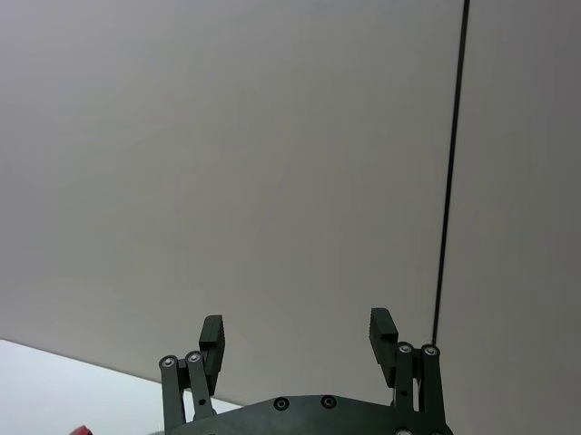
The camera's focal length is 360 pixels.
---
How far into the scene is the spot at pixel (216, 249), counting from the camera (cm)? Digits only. 40.7
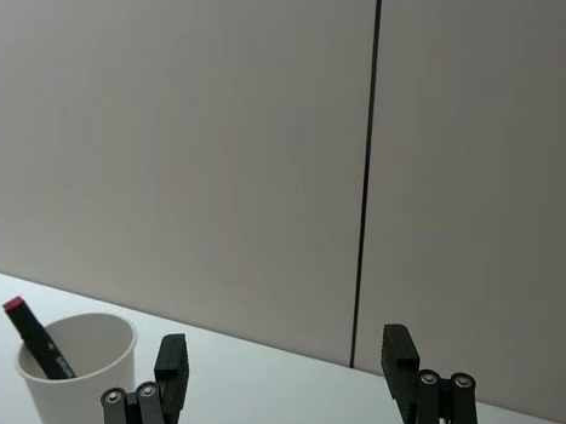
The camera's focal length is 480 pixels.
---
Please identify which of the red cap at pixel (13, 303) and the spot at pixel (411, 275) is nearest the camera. red cap at pixel (13, 303)
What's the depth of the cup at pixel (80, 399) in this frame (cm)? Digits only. 34.0
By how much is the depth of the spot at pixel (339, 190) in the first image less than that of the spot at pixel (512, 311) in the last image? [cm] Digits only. 8.4
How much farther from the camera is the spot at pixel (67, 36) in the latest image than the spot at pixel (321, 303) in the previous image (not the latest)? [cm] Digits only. 13.2
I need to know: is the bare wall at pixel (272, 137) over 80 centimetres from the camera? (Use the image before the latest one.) No.
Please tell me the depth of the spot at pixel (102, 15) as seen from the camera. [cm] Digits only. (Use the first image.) 38.2
